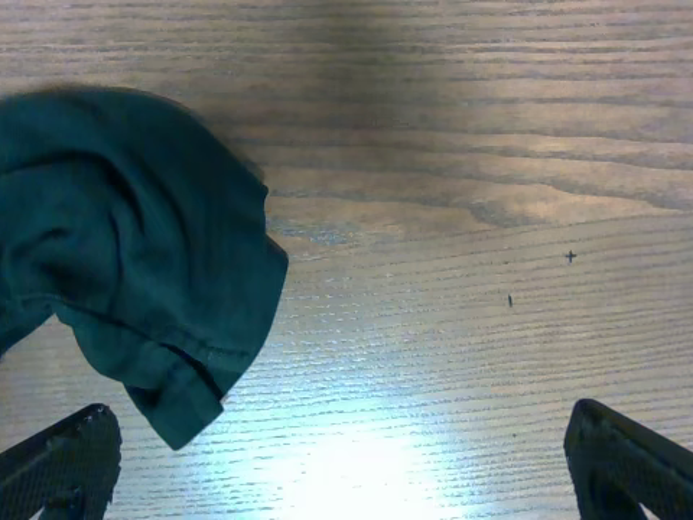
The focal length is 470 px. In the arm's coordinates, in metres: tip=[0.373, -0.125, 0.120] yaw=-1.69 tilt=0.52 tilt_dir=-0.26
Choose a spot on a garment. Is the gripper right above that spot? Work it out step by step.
Garment: at (64, 202)
Spot straight below the gripper: (307, 346)
Gap right in the picture ~ -0.100 m
Gap up in the picture ~ 0.061 m
Picture right, in the arm's axes = (cos(yaw), sin(yaw)) = (cos(-1.69), sin(-1.69)) = (-0.119, -0.993)
Picture up, in the arm's axes = (-sin(yaw), cos(yaw)) = (0.993, -0.119)
Move = gap right * picture right + gap up * picture up = -0.100 * (-0.119, -0.993) + 0.061 * (0.993, -0.119) = (0.072, 0.092) m
Goal = tip + move = (0.373, -0.125) + (0.072, 0.092) = (0.445, -0.033) m
Distance to move = sqrt(0.072**2 + 0.092**2) = 0.117 m
Lined up (within 0.02 m)? 0.117 >= 0.02, so no
